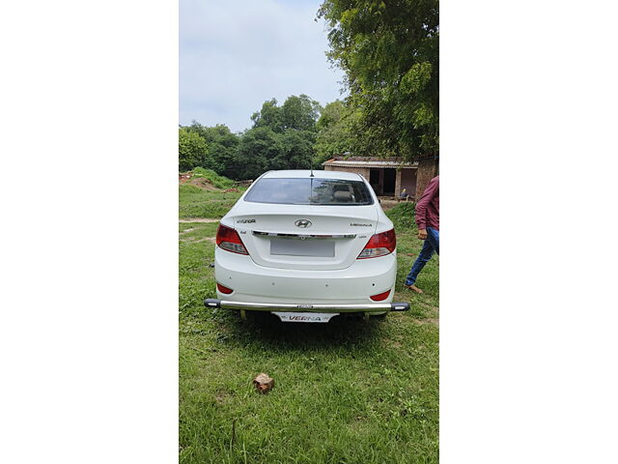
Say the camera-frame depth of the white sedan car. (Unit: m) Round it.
Roughly 3.4 metres
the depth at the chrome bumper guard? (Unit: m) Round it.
Roughly 3.4 metres
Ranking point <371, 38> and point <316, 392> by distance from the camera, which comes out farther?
Point <371, 38>
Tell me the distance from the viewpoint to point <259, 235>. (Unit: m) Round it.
Roughly 3.4 metres
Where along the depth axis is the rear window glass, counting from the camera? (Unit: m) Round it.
Roughly 4.0 metres
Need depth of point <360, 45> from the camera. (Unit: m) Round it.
Roughly 3.8 metres
